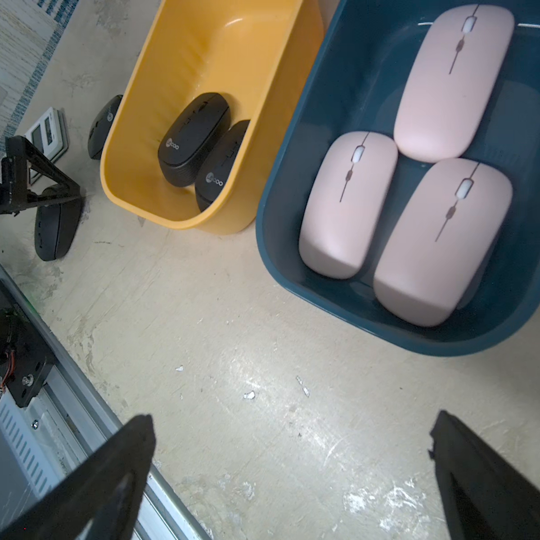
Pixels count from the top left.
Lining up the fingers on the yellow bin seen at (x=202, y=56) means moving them 4 inches left and 5 inches up.
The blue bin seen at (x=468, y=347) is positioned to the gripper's right.
